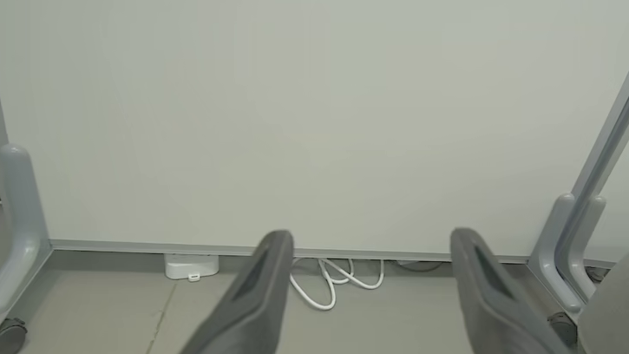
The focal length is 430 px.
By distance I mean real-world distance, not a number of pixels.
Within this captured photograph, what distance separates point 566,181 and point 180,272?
2.481 feet

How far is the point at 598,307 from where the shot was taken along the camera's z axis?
0.57 m

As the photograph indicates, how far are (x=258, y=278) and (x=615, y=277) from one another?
662mm

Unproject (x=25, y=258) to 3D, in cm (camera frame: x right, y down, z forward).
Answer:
(-44.0, 12.8, 70.9)

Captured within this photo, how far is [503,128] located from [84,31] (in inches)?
25.13

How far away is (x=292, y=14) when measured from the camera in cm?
61.0

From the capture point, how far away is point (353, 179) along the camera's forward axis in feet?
2.41

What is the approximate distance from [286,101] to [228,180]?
0.541 feet

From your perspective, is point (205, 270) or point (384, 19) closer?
point (384, 19)

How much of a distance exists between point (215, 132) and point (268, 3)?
0.20 meters

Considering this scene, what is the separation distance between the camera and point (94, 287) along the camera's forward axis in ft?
2.53

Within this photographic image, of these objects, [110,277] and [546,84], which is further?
[110,277]

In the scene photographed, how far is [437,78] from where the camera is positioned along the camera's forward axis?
2.163 ft

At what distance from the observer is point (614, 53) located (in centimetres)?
65.0

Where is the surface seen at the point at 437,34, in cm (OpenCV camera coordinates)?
(18.5, -21.4, 62.8)

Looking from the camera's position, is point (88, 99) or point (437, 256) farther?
point (437, 256)

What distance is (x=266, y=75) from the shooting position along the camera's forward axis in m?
0.65

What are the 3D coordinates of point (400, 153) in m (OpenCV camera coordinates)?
(0.148, -0.041, 0.717)

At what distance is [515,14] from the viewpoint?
0.62 metres

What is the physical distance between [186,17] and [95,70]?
146 mm

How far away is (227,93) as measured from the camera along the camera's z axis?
65.7 cm
